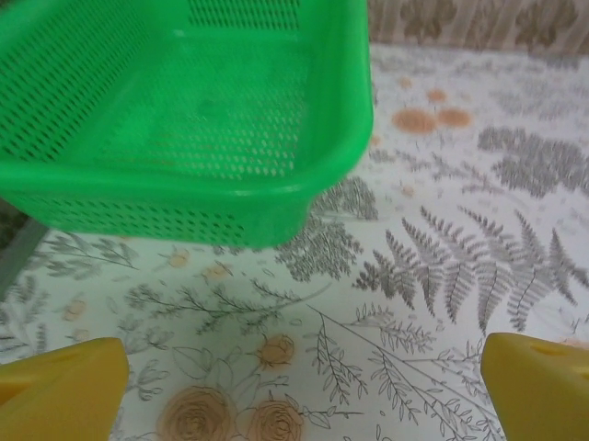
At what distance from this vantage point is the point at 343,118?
186mm

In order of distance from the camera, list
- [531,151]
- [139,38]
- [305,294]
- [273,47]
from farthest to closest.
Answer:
[273,47] → [139,38] → [531,151] → [305,294]

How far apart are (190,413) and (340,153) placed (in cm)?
15.4

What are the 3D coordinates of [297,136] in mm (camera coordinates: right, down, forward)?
(0, -76, 321)

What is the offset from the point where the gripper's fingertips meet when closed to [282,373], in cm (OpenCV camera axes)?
(-1.0, 5.1, 10.5)

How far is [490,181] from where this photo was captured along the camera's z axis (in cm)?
29.3

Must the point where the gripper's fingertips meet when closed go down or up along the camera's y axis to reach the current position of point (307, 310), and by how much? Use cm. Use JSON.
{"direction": "down", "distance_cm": 2.1}

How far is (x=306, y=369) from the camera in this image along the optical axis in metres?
0.200

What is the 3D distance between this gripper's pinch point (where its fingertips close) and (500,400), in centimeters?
5.0

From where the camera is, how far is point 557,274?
238 mm

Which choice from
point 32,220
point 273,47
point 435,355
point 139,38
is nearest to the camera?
point 435,355

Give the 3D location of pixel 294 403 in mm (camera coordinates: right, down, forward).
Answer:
(-1, 97, 189)

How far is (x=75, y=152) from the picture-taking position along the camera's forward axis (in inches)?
11.49

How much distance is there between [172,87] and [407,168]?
252 mm

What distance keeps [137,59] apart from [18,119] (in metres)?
0.166

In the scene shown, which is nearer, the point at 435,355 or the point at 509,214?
the point at 435,355

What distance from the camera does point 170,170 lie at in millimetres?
294

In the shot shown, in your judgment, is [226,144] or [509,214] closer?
[509,214]

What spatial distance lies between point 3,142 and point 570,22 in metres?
0.595

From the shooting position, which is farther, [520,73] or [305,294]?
[520,73]

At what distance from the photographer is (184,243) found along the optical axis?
0.254m

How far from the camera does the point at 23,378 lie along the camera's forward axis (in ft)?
0.235

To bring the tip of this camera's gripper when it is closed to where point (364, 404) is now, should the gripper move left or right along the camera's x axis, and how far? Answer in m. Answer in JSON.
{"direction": "right", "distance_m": 0.034}

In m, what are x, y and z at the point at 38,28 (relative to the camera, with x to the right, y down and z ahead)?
(-0.197, -0.147, 0.270)

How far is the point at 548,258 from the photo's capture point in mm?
246

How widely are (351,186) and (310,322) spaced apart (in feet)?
0.389

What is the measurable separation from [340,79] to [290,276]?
0.422 feet
